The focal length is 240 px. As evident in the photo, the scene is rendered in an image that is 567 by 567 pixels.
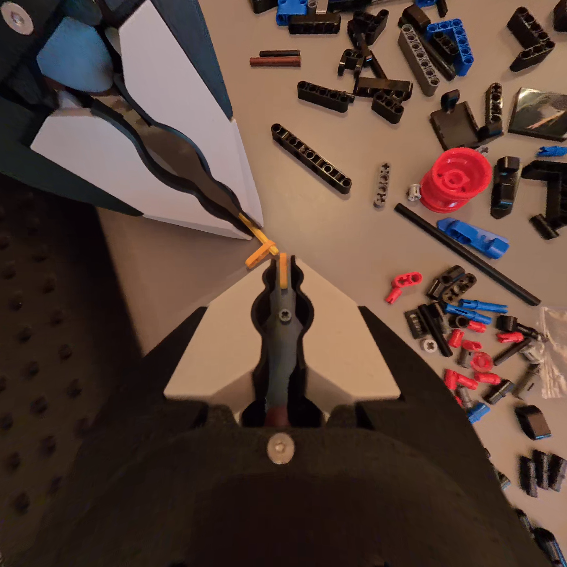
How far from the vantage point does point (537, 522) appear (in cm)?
11.8

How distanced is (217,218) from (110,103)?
164mm

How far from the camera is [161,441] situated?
5.3 centimetres

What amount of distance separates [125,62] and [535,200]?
0.219 m

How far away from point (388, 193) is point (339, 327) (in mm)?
115

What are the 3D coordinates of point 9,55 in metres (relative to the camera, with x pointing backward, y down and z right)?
(-0.067, -0.065, -0.077)

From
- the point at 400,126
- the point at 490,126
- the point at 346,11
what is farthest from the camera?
the point at 346,11

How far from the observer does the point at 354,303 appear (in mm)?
96

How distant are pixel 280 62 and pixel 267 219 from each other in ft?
0.408

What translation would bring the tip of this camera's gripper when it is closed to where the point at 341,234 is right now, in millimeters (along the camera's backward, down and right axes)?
(-3, -18, 38)

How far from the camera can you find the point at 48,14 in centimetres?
6.5

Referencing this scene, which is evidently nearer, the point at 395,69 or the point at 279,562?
the point at 279,562

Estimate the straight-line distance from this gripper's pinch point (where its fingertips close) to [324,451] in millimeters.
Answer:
115

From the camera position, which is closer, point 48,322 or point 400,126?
point 48,322

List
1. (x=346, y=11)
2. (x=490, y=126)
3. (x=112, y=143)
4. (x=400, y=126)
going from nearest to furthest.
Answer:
(x=112, y=143)
(x=490, y=126)
(x=400, y=126)
(x=346, y=11)

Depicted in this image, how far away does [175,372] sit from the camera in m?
0.069

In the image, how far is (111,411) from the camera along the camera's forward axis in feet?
0.195

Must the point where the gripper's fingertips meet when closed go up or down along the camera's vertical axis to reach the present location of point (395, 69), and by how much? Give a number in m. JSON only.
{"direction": "up", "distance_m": 0.140}

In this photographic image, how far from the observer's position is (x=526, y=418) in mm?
122

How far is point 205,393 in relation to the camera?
0.208ft

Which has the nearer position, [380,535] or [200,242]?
[380,535]

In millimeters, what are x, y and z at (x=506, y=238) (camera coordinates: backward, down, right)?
(-144, -27, 135)

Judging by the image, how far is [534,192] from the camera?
5.79 inches

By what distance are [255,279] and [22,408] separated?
156 mm

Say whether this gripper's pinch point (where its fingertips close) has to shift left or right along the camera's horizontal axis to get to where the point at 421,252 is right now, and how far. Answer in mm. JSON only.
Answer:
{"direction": "right", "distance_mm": 85}

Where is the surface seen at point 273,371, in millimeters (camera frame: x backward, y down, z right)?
(-145, 54, -6)

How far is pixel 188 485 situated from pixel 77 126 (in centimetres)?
11.6
